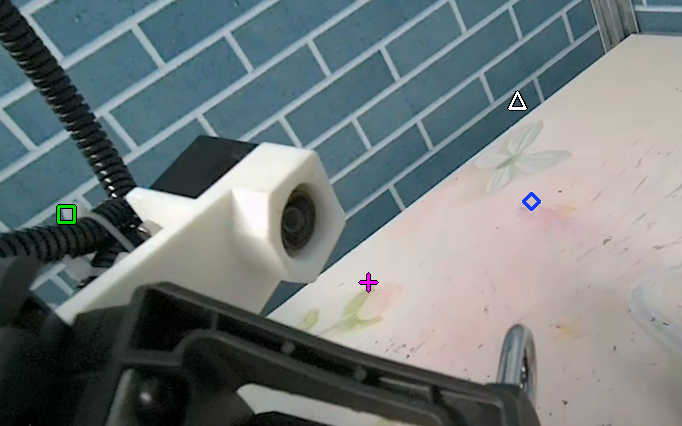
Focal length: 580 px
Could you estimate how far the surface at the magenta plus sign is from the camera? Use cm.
About 55.0 centimeters from the camera.
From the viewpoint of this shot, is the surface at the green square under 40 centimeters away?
No.
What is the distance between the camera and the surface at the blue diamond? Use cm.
It's roughly 49.9 centimeters from the lens.
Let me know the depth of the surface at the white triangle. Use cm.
70.9 centimeters from the camera.
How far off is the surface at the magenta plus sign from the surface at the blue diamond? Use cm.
Estimated: 16.6 centimeters.
